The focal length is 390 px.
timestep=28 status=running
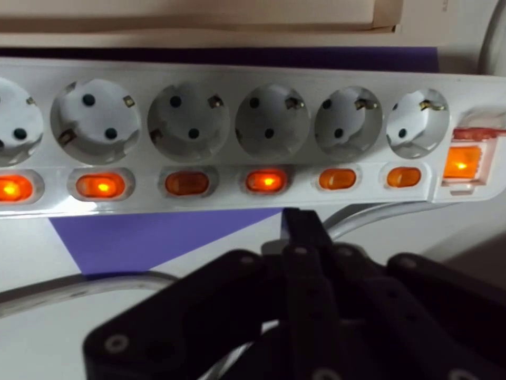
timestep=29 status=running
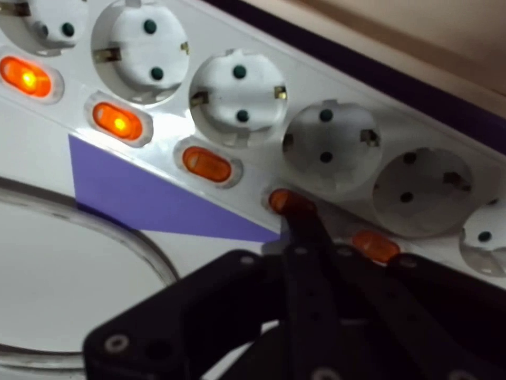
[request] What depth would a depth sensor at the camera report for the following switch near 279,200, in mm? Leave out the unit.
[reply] 168
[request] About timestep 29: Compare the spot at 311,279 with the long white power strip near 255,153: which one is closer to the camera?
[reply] spot at 311,279
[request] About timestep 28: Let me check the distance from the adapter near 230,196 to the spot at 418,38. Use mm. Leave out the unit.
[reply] 132
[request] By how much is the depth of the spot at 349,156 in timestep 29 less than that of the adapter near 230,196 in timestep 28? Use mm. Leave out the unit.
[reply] 30
